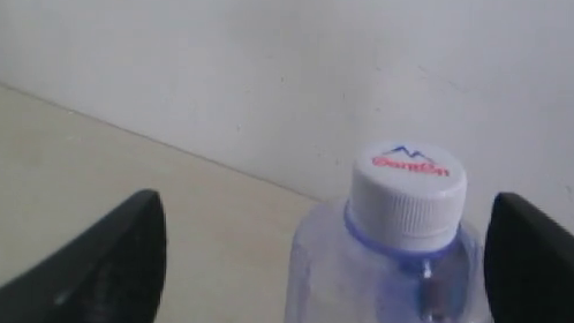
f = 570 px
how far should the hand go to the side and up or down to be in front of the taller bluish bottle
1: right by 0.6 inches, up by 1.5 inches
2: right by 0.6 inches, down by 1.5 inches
2
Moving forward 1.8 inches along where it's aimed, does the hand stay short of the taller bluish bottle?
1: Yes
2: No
2
